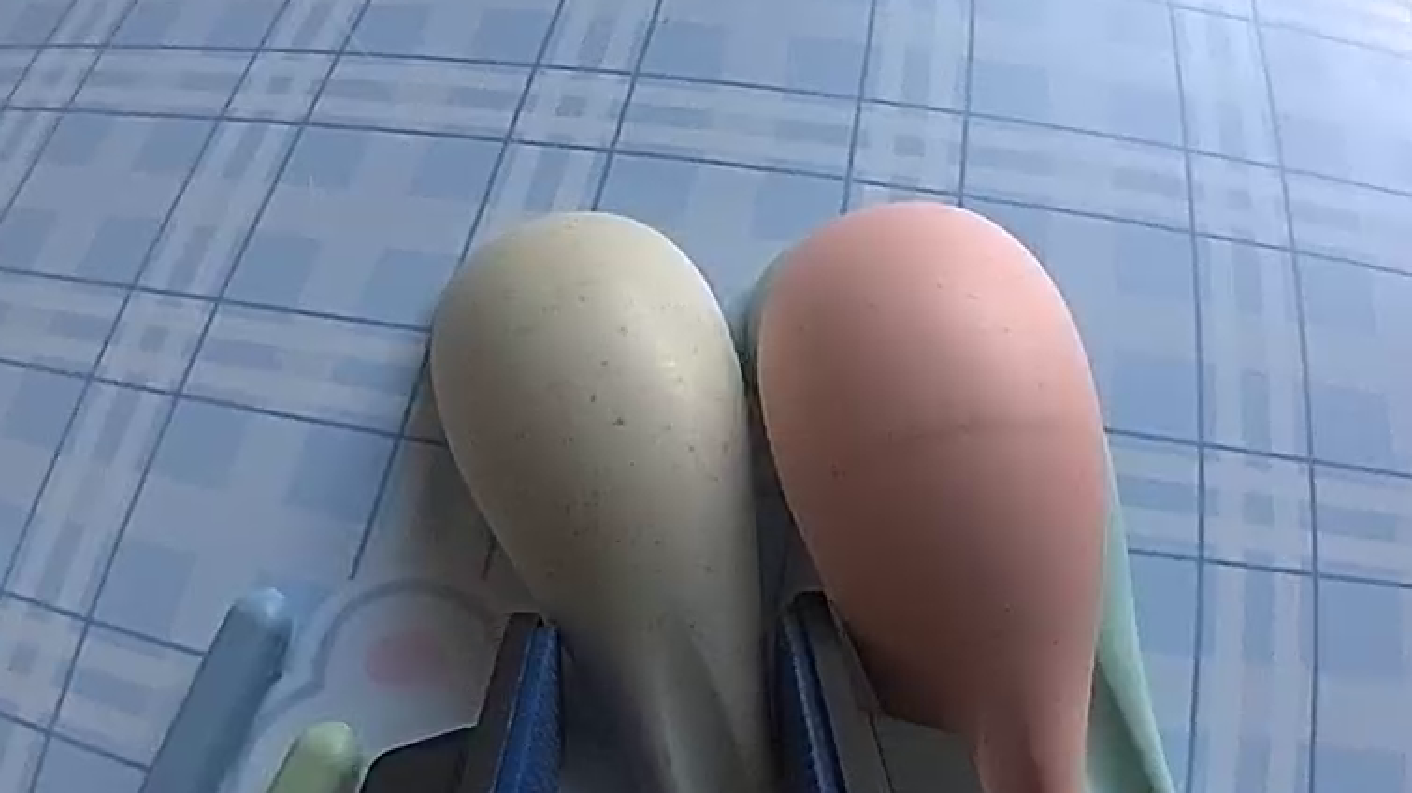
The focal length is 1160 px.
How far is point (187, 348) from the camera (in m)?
0.15
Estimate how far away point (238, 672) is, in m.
0.12
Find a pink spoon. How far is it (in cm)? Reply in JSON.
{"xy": [924, 380], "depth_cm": 11.4}
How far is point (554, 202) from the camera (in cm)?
16.2
